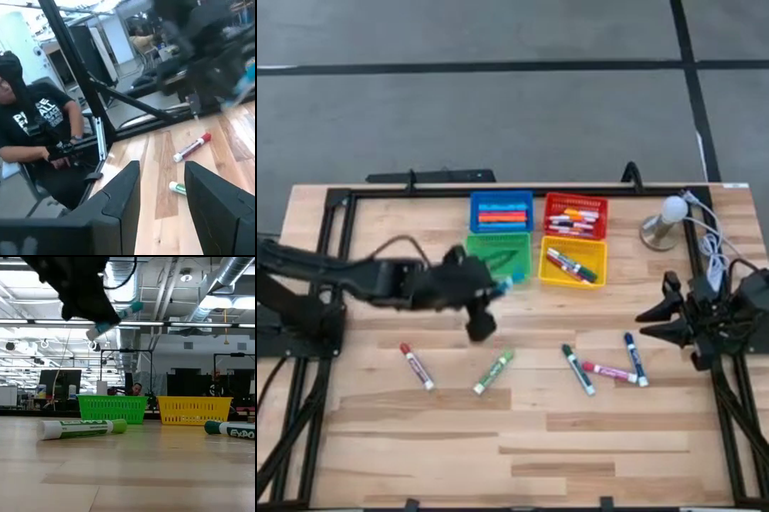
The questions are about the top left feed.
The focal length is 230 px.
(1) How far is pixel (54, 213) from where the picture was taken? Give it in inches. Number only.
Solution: 84.0
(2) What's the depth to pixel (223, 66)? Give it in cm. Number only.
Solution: 33.5
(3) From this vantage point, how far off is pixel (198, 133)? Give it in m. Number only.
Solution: 0.649
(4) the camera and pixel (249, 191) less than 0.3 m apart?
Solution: No
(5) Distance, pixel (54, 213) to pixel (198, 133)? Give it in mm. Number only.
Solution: 1885
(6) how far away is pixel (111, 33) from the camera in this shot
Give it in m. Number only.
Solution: 4.480
